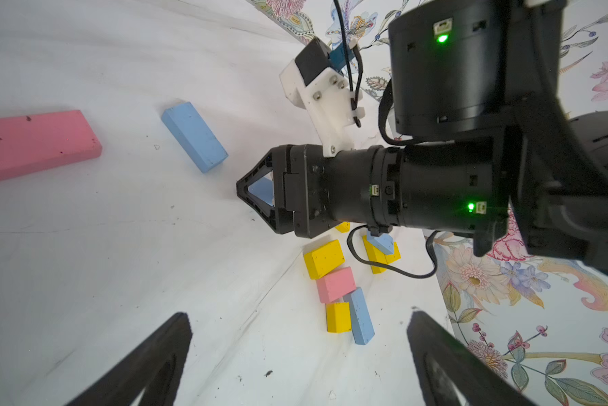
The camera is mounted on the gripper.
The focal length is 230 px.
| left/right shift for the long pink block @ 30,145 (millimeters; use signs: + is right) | -163 |
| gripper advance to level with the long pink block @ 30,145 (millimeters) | 73 |
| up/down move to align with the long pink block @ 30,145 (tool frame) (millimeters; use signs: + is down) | -51 |
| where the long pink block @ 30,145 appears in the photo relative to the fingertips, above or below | above |
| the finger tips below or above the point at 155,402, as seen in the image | above |
